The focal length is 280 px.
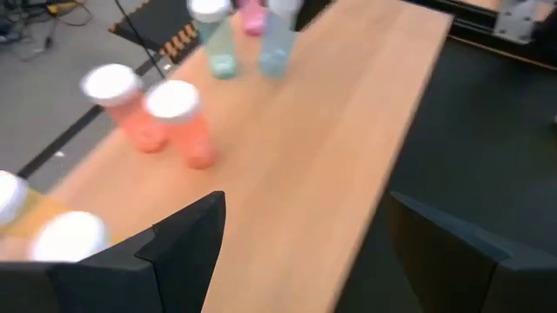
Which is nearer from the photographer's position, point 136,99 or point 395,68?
point 136,99

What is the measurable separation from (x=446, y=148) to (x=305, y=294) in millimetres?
315

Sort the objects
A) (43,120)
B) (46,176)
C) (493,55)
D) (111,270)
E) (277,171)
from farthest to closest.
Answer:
(43,120) → (46,176) → (493,55) → (277,171) → (111,270)

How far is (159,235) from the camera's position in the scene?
71 mm

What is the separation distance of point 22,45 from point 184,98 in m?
2.36

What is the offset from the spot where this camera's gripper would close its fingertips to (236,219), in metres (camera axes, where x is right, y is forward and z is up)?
(-0.038, 0.067, -0.019)

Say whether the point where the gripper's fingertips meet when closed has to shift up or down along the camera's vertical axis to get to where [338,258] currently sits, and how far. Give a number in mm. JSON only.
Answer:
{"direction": "down", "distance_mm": 39}

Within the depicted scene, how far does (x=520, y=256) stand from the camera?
0.194 feet

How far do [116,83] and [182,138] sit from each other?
0.154 feet

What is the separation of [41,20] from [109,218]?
2.48 metres

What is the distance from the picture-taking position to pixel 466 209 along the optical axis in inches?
13.04

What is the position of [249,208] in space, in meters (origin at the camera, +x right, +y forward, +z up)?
(-0.020, 0.180, -0.031)

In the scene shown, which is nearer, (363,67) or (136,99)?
(136,99)

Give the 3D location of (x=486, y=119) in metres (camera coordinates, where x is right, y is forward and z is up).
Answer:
(0.292, 0.395, 0.056)

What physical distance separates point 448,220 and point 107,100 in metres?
0.17

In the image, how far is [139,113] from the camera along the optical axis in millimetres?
174

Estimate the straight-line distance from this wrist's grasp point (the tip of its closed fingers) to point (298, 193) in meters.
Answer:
0.08

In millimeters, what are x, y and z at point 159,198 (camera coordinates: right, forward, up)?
(-79, 184, -26)

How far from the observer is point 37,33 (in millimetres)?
1821

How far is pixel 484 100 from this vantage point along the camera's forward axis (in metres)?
0.41

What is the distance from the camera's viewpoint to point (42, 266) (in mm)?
36

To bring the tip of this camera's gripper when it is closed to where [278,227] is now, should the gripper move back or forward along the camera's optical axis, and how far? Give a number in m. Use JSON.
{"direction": "forward", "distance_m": 0.064}

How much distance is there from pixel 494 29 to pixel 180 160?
0.55 metres

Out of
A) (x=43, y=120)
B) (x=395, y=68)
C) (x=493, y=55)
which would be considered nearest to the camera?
(x=395, y=68)

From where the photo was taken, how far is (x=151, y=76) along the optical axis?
5.293 ft

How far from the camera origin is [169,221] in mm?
80

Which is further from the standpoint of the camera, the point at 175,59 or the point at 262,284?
the point at 175,59
